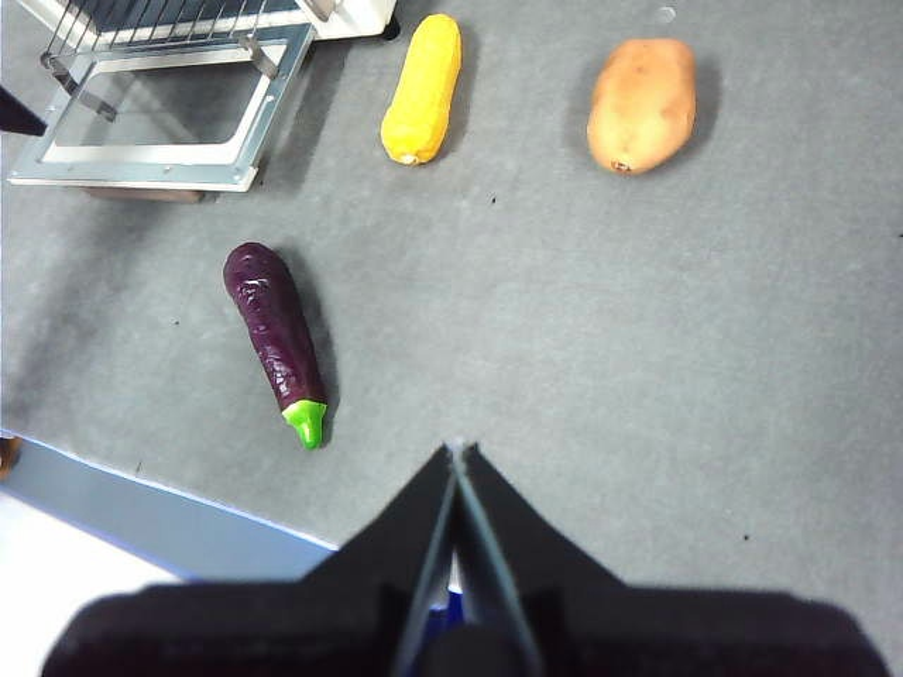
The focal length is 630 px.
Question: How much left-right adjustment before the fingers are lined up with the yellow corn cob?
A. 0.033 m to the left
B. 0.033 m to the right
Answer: A

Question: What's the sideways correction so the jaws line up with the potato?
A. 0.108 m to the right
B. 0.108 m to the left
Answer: A

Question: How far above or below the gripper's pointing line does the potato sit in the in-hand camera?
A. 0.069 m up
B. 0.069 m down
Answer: A

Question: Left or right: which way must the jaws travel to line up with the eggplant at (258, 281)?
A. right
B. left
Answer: B

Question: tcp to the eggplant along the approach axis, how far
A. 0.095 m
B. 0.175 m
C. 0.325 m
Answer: C

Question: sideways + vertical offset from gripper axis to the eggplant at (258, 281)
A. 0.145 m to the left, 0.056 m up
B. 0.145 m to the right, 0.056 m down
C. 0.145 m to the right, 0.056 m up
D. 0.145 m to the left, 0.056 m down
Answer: D

